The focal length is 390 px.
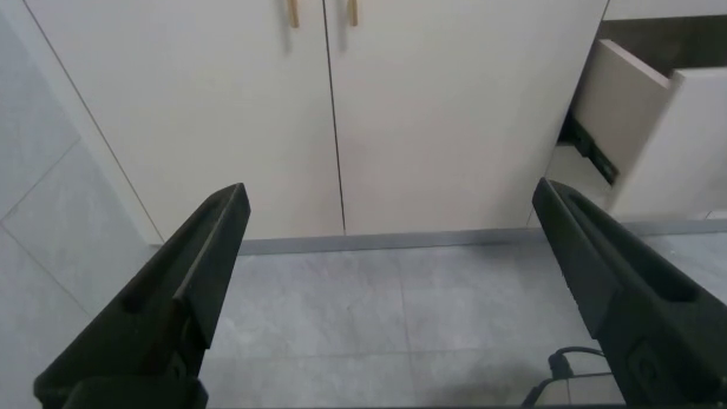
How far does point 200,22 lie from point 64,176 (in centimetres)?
33.6

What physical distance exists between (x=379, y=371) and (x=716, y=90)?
0.708 m

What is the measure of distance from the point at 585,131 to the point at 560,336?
17.83 inches

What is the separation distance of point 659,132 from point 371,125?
0.426m

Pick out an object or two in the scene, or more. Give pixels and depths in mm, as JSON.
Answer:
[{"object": "cupboard doors", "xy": [341, 100], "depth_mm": 649}]

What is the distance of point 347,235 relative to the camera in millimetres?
889

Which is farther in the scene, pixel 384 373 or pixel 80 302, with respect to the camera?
pixel 384 373

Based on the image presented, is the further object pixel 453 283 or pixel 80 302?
pixel 453 283

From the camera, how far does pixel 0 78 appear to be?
1.683 ft

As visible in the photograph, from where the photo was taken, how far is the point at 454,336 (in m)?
0.833

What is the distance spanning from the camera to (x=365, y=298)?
90.4 cm

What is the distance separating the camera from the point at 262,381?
2.535 ft

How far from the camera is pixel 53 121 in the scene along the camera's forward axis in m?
0.596

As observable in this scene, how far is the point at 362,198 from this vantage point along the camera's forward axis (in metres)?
0.812

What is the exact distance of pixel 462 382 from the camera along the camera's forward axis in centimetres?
76.4

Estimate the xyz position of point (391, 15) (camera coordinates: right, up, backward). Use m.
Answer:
(0.041, 0.275, -0.558)

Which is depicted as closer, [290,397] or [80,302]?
[80,302]

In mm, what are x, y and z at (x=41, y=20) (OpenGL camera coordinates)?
(-448, 256, -532)
